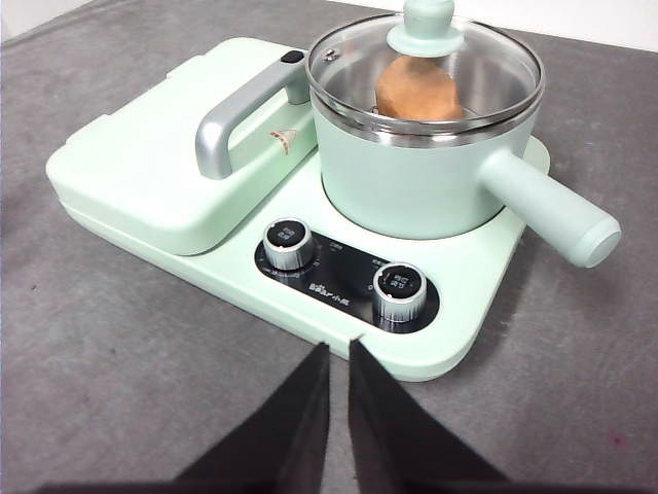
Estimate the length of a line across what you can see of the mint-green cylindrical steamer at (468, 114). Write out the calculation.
Physical size ≈ 15.6 cm
Edge pixels: (450, 236), (483, 24)
Size in pixels = sqrt((483 - 450)^2 + (236 - 24)^2) = 215 px
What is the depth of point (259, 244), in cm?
33.0
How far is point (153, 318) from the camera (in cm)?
36.1
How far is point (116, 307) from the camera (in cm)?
37.0
